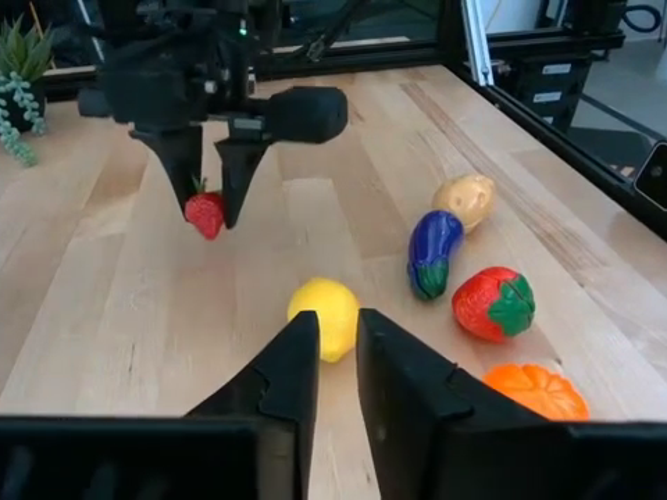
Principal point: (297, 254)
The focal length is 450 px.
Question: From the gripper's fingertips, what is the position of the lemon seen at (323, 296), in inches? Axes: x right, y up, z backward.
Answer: (0.2, -0.2, -5.8)

